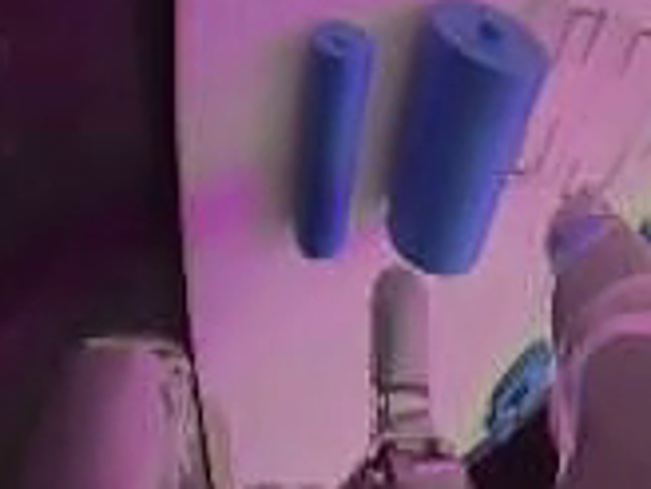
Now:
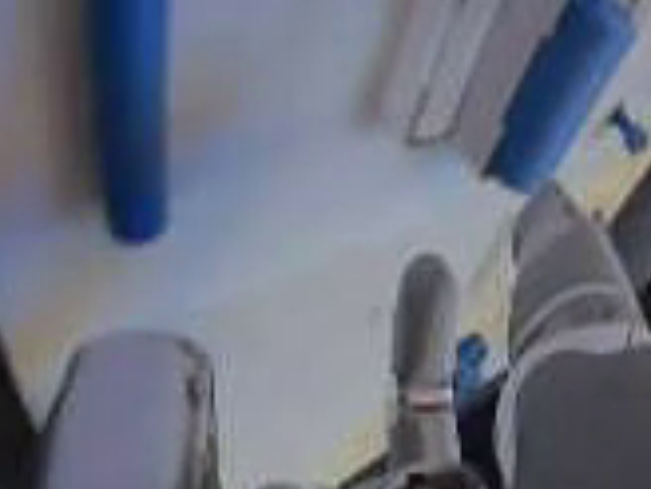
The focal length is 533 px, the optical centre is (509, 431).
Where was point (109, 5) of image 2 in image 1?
[328, 77]
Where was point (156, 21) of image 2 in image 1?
[360, 90]
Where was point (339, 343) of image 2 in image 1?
[440, 350]
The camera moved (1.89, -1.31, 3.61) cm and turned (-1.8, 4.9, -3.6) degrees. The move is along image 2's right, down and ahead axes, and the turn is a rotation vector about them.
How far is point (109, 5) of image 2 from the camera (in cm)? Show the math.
Match in image 1: (328, 77)
Lens distortion: too large to triangulate
Depth by eye ≈ 5.8 cm
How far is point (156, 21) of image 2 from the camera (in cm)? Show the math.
Match in image 1: (360, 90)
Lens distortion: too large to triangulate
Depth by eye ≈ 6.5 cm
